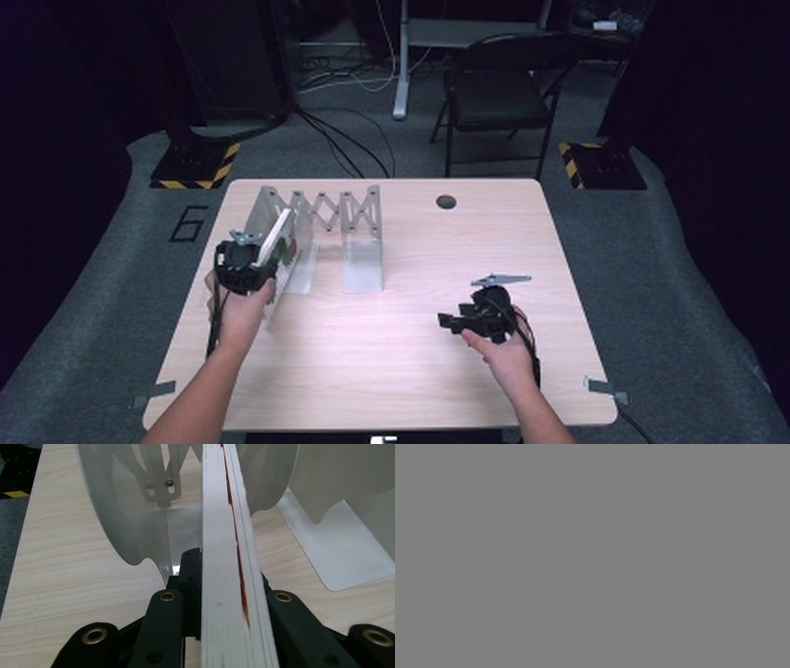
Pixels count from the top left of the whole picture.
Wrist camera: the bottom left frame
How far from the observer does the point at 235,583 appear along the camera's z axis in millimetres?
71

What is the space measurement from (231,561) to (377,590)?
8.26 inches

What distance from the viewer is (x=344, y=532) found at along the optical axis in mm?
231

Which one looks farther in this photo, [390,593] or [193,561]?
[390,593]

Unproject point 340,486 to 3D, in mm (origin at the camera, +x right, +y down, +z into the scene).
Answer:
(123, -60, 173)

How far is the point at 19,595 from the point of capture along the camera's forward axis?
0.658 ft

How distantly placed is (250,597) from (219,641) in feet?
0.061

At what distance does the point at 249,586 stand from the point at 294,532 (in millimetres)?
190

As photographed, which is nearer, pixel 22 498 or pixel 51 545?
pixel 51 545

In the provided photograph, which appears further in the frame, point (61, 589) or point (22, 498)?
point (22, 498)

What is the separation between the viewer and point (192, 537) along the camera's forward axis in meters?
0.231

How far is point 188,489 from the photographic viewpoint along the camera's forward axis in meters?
0.266

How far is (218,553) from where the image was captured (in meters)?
0.079

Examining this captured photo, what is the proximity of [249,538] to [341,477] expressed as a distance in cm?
14.5

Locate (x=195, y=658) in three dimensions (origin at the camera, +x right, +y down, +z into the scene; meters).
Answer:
(-0.002, 0.087, 0.173)

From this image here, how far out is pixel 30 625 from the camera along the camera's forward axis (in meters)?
0.187

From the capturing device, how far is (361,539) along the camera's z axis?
0.743ft
